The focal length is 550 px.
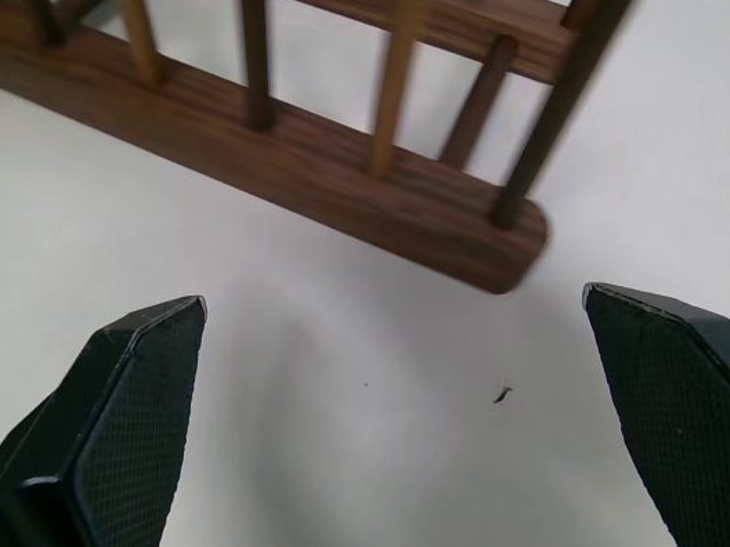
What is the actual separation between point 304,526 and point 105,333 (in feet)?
0.235

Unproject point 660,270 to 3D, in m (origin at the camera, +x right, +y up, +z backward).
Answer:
(0.089, 0.001, -0.168)

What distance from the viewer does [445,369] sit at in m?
0.146

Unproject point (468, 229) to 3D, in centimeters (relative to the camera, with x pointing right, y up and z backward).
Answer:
(2.8, 1.2, -14.9)

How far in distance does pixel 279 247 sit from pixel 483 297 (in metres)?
0.061

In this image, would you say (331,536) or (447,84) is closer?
(331,536)

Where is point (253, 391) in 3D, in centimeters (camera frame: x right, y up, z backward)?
(-2.8, -3.0, -13.5)

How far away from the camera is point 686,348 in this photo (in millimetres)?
75

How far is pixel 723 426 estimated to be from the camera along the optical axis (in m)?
0.068

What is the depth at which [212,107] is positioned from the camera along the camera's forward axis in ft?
0.530

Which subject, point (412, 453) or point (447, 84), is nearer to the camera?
point (412, 453)

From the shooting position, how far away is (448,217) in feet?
0.493

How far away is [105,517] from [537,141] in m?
0.113

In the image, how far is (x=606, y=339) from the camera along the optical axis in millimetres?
97

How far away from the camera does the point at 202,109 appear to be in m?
0.161

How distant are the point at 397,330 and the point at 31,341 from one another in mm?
96

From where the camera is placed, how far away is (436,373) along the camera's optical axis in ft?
0.475

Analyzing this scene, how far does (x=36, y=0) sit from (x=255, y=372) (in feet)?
0.426

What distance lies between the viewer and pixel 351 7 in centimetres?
22.1

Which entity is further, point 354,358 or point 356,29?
point 356,29

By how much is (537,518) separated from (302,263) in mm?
89
